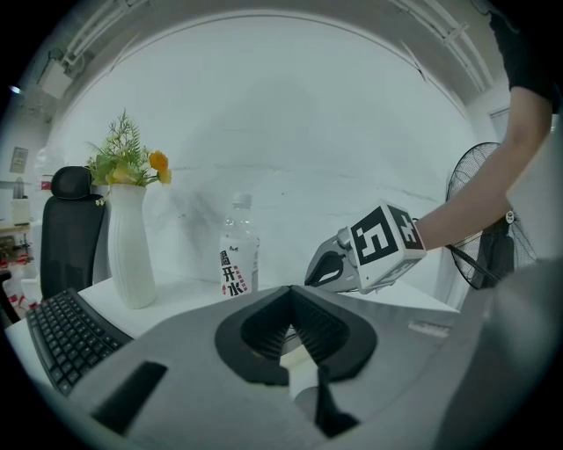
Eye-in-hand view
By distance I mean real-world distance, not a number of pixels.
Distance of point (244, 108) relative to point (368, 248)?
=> 44.2 cm
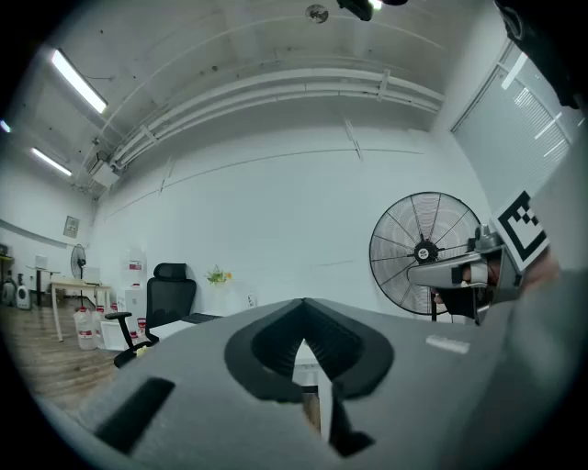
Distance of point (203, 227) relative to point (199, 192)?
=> 42.8 cm
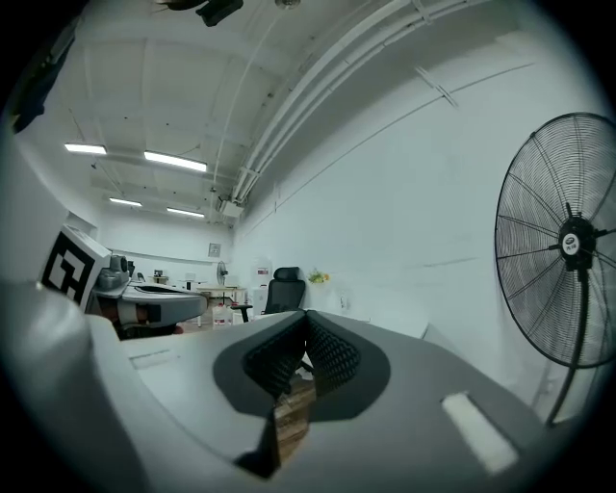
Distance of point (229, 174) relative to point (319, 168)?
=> 273.9 cm
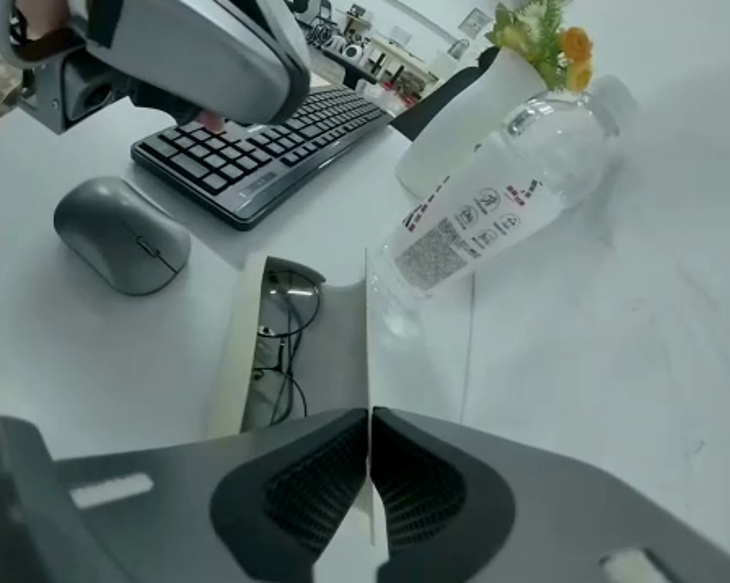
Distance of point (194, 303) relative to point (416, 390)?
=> 18.1 cm
